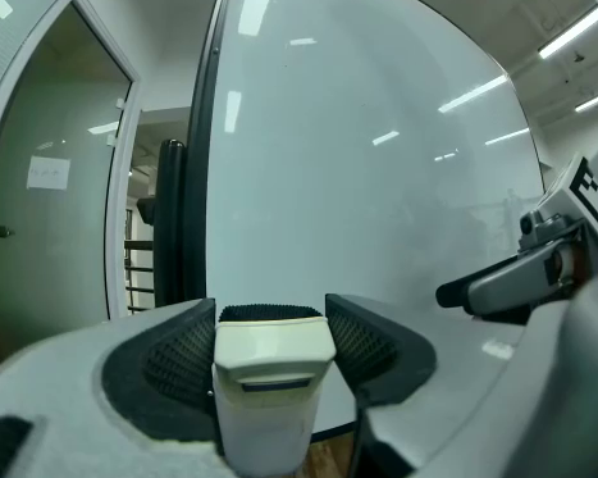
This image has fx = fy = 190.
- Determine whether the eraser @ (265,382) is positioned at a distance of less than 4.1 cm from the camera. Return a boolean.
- false
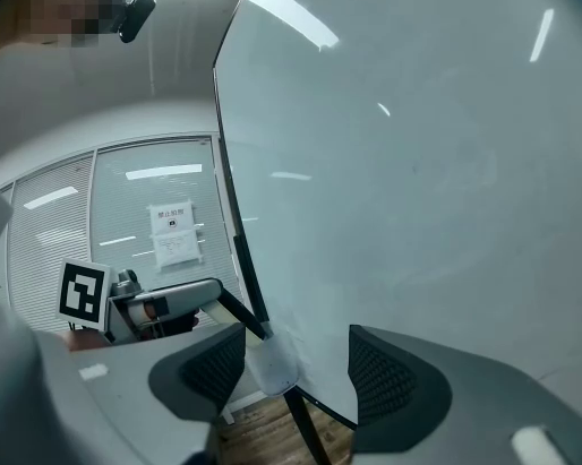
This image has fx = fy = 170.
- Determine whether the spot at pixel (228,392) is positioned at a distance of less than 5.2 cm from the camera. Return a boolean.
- false
